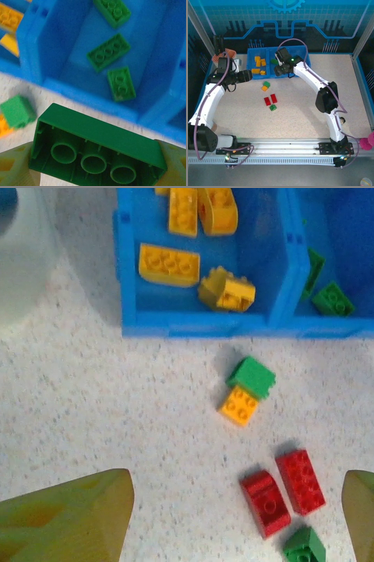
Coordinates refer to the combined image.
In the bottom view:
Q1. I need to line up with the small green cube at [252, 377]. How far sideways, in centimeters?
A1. The side offset from the fingertips to the small green cube at [252, 377] works out to 1.6cm right.

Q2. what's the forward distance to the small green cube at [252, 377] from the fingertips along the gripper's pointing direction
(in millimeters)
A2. Looking down the gripper's axis, the fingertips are behind the small green cube at [252, 377] by 218mm.

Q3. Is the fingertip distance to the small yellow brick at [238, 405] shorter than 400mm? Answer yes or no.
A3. Yes

